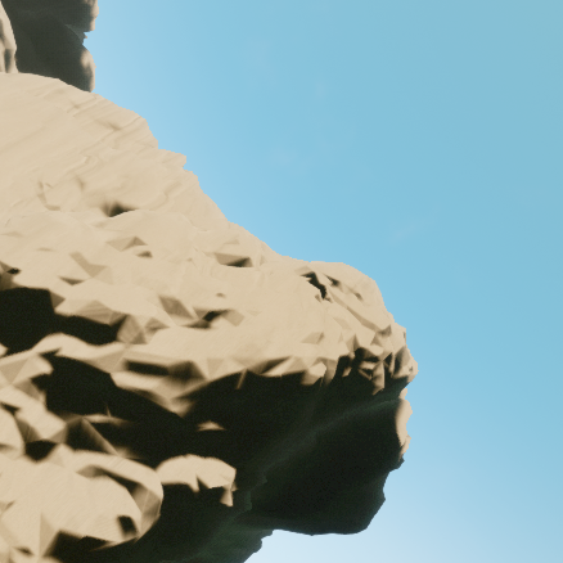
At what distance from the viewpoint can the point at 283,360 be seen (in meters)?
13.2

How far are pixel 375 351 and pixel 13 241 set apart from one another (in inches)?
555

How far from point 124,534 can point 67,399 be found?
3.84 metres

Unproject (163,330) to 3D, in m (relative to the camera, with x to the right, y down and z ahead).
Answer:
(-3.65, 1.48, 12.53)

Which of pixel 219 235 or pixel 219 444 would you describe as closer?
pixel 219 444

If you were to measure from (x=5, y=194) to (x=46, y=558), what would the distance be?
49.1 feet

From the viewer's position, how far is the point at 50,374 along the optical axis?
11.5 meters

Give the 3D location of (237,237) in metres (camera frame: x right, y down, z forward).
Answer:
(-1.89, -1.89, 16.84)

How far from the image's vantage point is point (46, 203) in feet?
61.9

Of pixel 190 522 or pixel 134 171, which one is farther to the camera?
pixel 134 171

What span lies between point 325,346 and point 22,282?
32.6 feet

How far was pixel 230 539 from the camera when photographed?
2098 cm

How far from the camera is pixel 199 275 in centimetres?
1440

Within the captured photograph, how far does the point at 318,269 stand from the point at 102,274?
920 centimetres

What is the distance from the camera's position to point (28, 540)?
1013 centimetres

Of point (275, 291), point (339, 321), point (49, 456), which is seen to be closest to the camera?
point (49, 456)

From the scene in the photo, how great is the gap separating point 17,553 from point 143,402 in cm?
435

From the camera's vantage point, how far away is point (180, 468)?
474 inches

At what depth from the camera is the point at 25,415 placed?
36.5 feet

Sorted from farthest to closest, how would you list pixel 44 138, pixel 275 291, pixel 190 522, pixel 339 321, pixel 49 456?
pixel 44 138 > pixel 339 321 > pixel 275 291 > pixel 190 522 > pixel 49 456

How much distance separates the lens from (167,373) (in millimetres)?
12153

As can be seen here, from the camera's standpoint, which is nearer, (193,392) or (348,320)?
(193,392)

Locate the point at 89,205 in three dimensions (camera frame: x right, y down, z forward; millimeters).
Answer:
(-10218, -4073, 20525)
